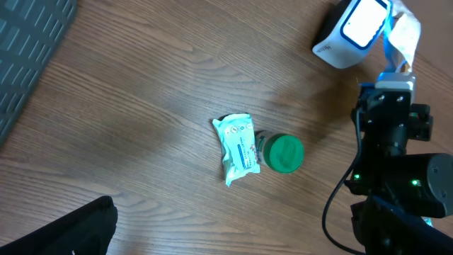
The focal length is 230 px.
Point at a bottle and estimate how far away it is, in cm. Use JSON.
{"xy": [279, 146], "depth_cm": 38.0}
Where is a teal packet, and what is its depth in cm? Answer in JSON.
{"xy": [233, 127], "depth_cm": 42.2}
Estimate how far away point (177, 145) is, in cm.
41.8
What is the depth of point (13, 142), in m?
0.351
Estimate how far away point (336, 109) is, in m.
0.507
